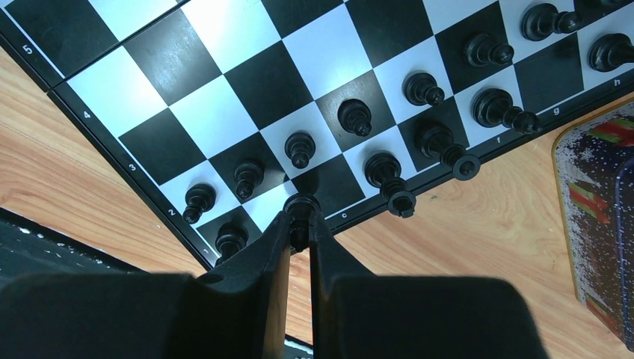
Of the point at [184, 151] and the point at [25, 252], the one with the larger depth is the point at [25, 252].
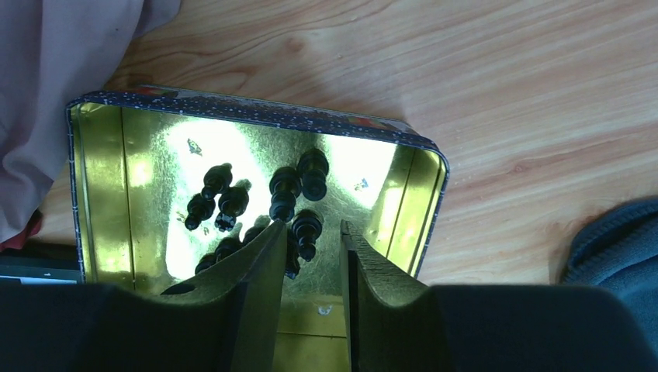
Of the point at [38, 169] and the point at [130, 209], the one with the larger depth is the point at [130, 209].
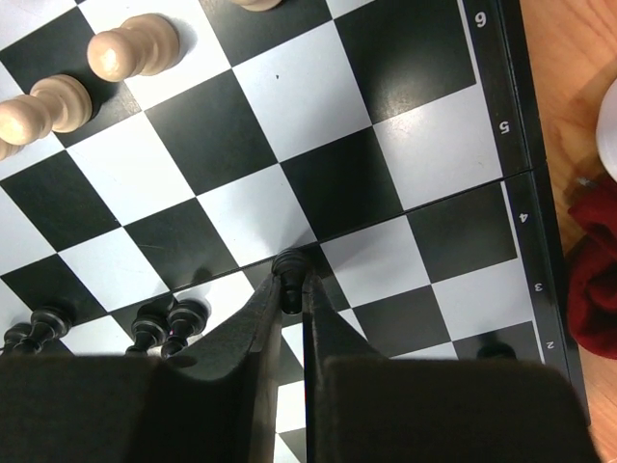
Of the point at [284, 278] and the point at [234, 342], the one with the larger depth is the point at [284, 278].
